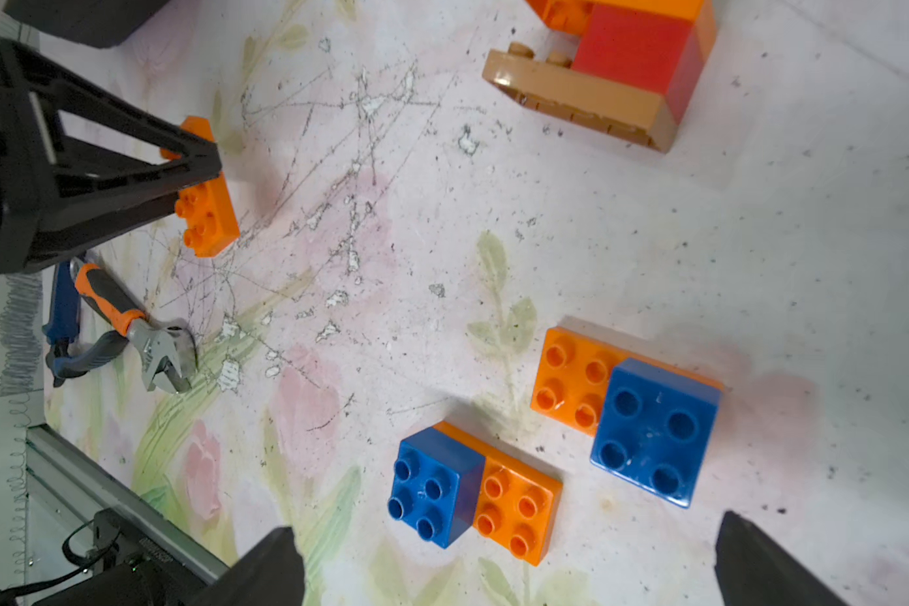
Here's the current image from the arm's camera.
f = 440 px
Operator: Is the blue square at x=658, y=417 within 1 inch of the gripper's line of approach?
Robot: no
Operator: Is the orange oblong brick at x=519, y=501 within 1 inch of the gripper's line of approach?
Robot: no
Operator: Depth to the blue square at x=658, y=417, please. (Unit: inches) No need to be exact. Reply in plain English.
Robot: I'd estimate 5 inches.
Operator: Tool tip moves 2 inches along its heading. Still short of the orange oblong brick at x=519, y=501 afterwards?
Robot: yes
